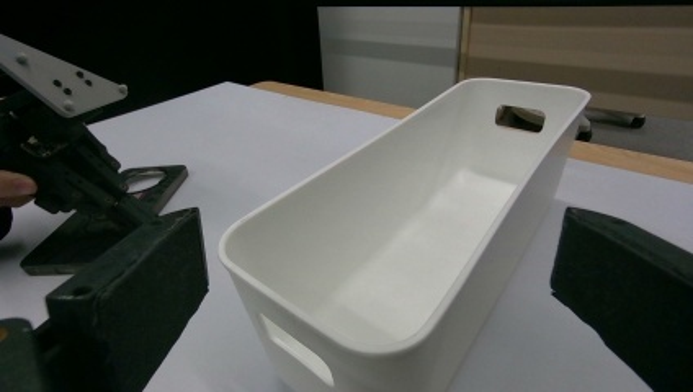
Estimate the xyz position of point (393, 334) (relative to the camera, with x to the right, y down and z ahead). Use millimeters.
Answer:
(29, 84, 214)

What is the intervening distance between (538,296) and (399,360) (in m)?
0.162

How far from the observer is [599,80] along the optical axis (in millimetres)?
1197

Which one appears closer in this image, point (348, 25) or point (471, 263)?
point (471, 263)

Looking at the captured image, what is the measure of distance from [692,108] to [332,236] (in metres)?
1.394

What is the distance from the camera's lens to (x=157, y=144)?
1.625 ft

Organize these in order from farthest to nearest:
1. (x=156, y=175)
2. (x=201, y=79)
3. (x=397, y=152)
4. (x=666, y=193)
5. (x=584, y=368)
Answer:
1. (x=201, y=79)
2. (x=156, y=175)
3. (x=666, y=193)
4. (x=397, y=152)
5. (x=584, y=368)

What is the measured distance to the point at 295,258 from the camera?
19.9cm

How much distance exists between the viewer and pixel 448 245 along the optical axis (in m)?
0.274

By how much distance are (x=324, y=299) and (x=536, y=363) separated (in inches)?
4.97

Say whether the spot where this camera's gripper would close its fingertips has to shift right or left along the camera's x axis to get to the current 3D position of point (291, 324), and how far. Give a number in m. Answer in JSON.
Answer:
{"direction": "left", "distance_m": 0.029}

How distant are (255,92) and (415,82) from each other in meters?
1.114

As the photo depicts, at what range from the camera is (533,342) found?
202mm

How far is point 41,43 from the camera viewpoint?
0.940m

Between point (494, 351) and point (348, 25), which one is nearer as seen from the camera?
point (494, 351)

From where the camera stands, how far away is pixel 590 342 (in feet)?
0.653

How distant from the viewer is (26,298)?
0.263 m

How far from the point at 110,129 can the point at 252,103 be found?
0.745ft

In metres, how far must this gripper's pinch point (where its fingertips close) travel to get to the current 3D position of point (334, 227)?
0.108

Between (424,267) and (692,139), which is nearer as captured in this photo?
(424,267)

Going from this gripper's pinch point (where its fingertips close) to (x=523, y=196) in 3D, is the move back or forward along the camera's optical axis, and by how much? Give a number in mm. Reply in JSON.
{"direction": "forward", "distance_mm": 65}

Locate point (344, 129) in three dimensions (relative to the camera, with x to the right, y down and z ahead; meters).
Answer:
(-0.002, -0.089, 0.484)

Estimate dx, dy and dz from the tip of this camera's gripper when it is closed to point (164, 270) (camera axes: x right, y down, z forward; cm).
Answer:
(-4.6, 0.9, -4.0)

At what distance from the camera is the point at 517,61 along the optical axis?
1338 mm

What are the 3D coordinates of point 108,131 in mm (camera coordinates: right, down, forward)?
(-373, -101, 554)

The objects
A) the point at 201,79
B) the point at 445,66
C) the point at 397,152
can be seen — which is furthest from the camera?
the point at 445,66

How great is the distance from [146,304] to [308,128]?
451 mm
